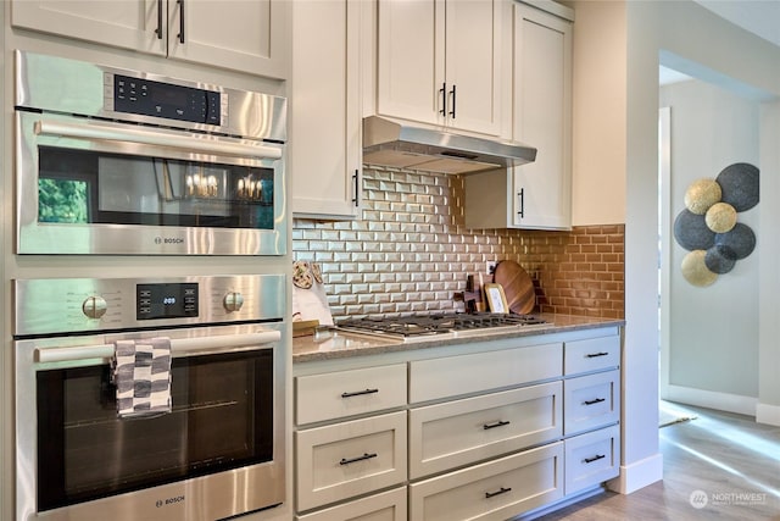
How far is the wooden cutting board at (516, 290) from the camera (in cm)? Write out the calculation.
Edge pixels: (500, 260), (531, 313)
Physical size ≈ 34.6 cm
Size in the image = sqrt((531 - 500)^2 + (313 - 260)^2) = 61 px
Focal length ≈ 620 px
Depth = focal length * physical size / size in the image = 620 * 34.6 / 61 = 351.7 cm
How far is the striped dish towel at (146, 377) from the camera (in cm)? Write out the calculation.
Edge pixels: (142, 338), (142, 415)
Physical size ≈ 19.8 cm
Size in the image = 415 - 338 = 77 px
Depth = focal length * physical size / size in the image = 620 * 19.8 / 77 = 159.4 cm
